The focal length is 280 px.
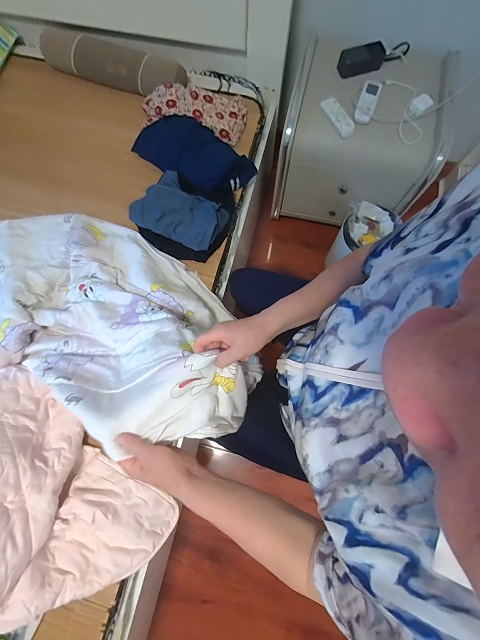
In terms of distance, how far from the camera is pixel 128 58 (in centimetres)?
95.6

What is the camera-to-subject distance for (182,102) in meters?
0.878

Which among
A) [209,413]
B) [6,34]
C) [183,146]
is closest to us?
[209,413]

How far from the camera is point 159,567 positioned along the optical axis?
969 millimetres

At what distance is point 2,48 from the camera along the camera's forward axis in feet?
3.299

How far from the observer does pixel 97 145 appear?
36.68 inches

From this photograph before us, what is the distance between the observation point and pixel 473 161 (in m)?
1.224

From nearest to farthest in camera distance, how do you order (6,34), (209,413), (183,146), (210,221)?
(209,413)
(210,221)
(183,146)
(6,34)

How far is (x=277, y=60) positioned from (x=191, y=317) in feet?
2.962

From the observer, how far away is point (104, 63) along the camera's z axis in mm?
972

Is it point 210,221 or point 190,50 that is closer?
point 210,221

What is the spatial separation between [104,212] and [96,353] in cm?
48.2

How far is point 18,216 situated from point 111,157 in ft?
1.123

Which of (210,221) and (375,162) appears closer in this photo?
(210,221)

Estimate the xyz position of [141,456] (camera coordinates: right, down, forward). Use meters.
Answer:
(-0.138, 0.191, 0.397)

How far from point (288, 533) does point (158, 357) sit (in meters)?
0.319

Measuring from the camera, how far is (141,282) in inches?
28.67

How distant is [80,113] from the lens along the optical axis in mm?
965

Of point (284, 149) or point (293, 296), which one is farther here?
point (284, 149)

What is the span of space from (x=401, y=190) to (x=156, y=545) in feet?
4.191

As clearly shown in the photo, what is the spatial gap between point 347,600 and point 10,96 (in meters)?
1.537

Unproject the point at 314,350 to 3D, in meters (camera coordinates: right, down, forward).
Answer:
(0.098, 0.040, 0.374)

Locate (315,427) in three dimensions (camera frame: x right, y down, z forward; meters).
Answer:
(0.089, 0.127, 0.337)
